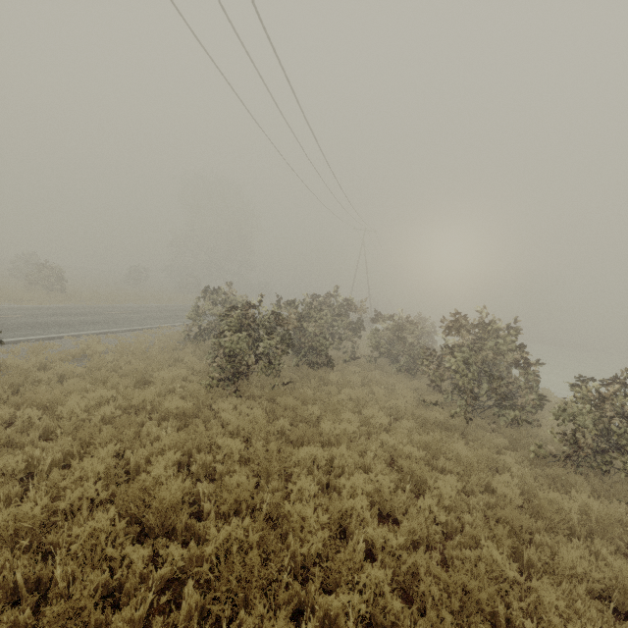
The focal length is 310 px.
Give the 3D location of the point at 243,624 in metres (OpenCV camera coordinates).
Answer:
(-0.72, 3.19, 3.22)

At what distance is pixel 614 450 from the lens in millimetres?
7102

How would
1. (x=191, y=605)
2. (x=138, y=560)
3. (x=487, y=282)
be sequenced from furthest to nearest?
(x=487, y=282)
(x=138, y=560)
(x=191, y=605)

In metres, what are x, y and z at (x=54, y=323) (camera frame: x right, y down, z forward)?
(-11.73, 0.42, 14.20)

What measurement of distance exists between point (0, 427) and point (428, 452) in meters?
8.92

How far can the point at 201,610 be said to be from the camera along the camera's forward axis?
3477 mm

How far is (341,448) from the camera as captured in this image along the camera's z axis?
22.0ft

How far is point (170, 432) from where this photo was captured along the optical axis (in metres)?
6.37

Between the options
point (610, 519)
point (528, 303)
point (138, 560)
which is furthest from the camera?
point (528, 303)

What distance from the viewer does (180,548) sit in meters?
3.91

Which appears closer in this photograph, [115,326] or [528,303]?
[115,326]

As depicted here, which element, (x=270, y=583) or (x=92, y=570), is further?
(x=270, y=583)

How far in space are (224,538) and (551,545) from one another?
16.6 feet

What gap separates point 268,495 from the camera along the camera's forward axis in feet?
17.2

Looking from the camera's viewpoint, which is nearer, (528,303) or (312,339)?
(312,339)

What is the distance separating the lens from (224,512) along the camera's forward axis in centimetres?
486

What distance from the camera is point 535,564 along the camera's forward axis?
15.3ft

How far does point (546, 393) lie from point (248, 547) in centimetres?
1607

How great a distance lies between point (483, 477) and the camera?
6.76 m
